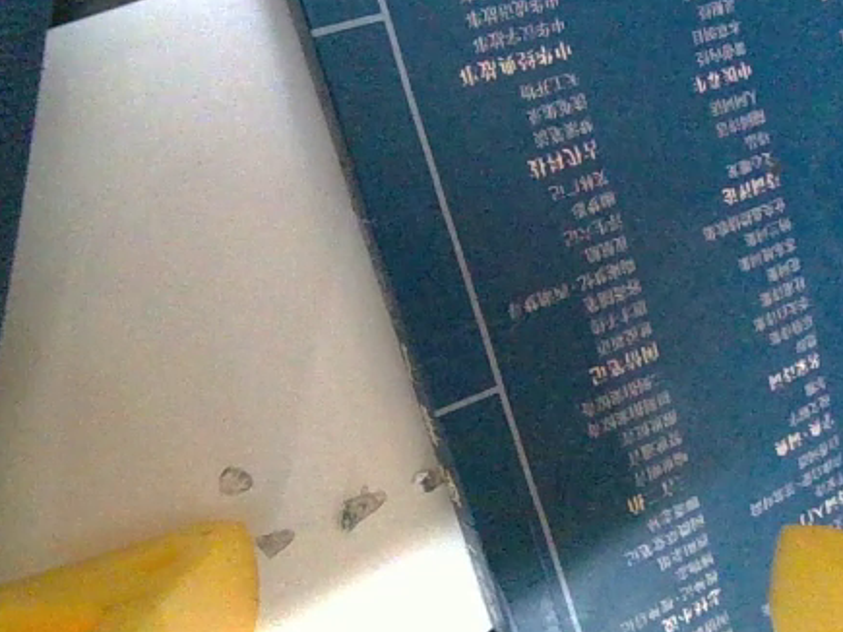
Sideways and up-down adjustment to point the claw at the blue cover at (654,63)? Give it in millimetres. 21 mm right; 51 mm up.
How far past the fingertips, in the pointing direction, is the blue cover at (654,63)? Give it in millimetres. Approx. 45 mm.
